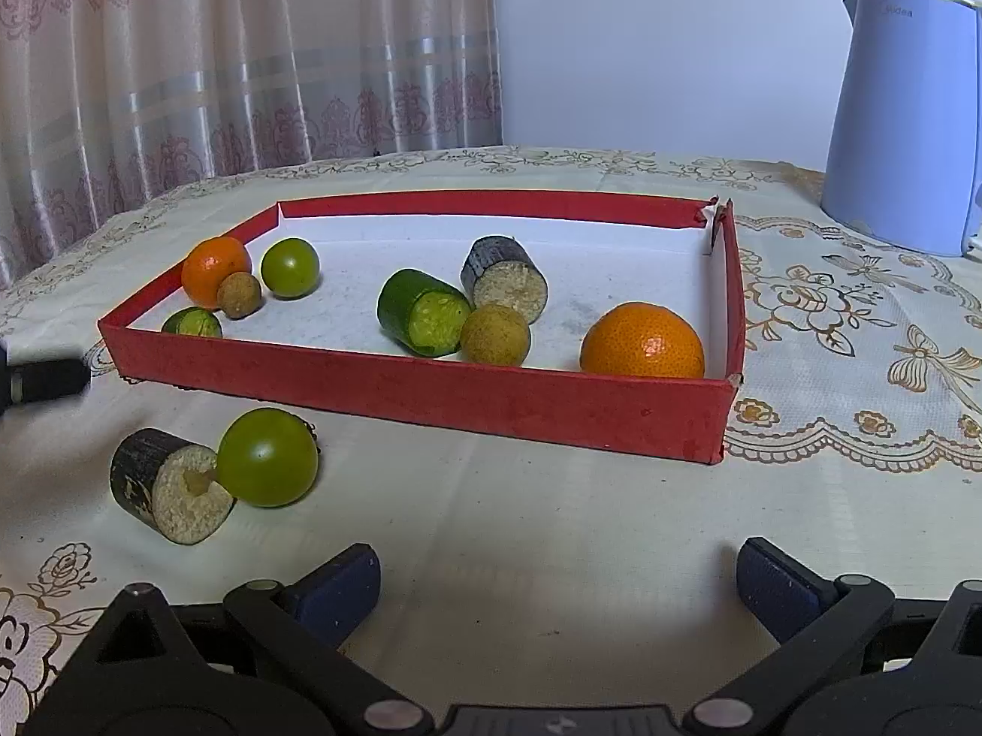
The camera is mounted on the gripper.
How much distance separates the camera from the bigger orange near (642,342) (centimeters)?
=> The camera is 18.2 cm from the bigger orange near (642,342).
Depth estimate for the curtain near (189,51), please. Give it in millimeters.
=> It's about 651 mm away.
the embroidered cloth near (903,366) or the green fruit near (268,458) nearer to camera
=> The green fruit is closer.
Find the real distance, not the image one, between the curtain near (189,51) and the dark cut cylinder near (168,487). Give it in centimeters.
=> My estimate is 97.2 cm.
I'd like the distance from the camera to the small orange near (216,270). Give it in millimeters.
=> The small orange near (216,270) sits about 275 mm away.
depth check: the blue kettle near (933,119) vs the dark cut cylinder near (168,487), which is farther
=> The blue kettle is deeper.
